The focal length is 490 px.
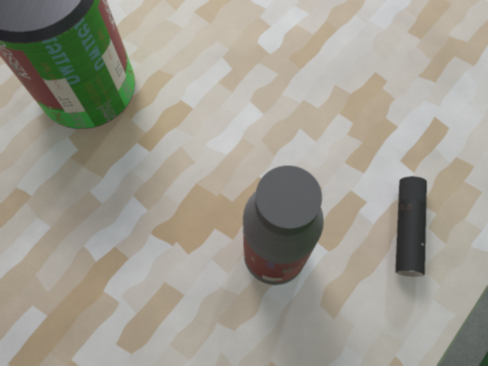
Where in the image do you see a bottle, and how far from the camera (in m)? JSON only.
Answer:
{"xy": [282, 224], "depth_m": 0.214}

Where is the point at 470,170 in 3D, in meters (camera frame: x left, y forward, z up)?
(-0.163, 0.350, 0.009)

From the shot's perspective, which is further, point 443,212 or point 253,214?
point 443,212

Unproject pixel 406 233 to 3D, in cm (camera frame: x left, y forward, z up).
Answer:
(-10.6, 31.7, -3.3)

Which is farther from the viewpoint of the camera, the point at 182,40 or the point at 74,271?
the point at 182,40

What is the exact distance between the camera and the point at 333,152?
356 millimetres

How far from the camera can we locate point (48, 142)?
0.36 m

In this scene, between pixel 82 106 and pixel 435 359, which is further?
pixel 82 106

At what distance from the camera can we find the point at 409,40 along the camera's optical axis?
1.280 feet

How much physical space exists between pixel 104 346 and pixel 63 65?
175 millimetres

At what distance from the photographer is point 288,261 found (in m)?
0.25

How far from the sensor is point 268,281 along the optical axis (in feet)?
1.02

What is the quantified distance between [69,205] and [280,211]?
18.7 centimetres

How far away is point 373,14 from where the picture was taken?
400 mm

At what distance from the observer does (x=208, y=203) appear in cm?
34.2

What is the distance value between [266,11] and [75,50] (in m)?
0.18

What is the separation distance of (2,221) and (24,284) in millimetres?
49

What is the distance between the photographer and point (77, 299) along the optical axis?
31.9 cm
